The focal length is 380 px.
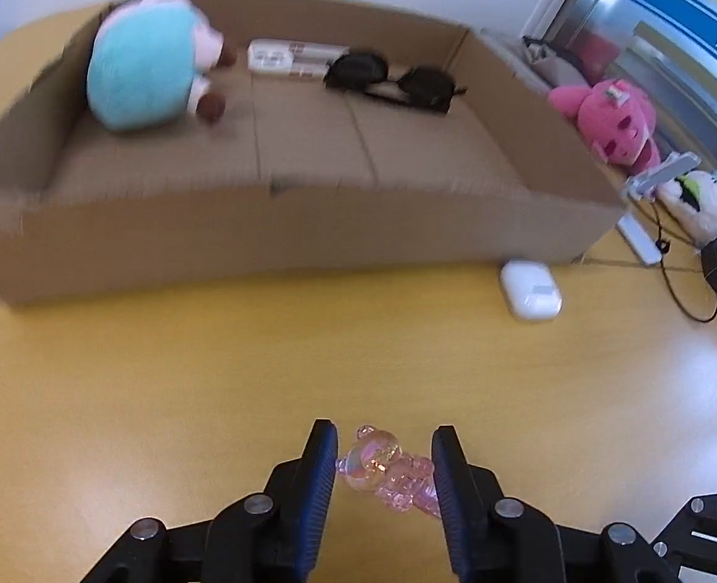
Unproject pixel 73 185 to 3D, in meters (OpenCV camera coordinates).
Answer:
(-0.201, -0.080, 0.206)

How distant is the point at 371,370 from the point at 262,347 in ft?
0.19

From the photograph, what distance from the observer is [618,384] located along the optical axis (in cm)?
24.1

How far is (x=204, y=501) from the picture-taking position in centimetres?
14.0

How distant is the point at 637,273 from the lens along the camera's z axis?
33.9 cm

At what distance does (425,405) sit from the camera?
195 mm

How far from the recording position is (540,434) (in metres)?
0.20

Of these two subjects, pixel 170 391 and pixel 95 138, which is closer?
pixel 170 391

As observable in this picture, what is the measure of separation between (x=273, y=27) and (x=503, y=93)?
269mm

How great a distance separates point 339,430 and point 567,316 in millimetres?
200

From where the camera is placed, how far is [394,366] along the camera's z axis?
0.20m

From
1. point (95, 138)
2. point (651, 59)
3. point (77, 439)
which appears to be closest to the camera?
point (77, 439)

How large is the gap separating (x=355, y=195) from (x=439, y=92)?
268 mm

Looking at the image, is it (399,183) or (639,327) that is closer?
(399,183)

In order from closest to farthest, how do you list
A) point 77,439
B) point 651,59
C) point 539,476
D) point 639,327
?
point 77,439 → point 539,476 → point 639,327 → point 651,59

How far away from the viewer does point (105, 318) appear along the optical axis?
17.3 cm

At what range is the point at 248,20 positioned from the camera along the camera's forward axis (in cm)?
33.5

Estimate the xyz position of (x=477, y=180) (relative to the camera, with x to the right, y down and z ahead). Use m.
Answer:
(0.105, -0.101, 0.319)

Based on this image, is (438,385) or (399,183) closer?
(399,183)

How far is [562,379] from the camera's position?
0.750 feet

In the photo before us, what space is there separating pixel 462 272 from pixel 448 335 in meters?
0.05

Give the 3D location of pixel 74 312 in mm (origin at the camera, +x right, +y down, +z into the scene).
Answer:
(-159, 7, 169)

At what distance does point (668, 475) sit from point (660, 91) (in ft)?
2.81
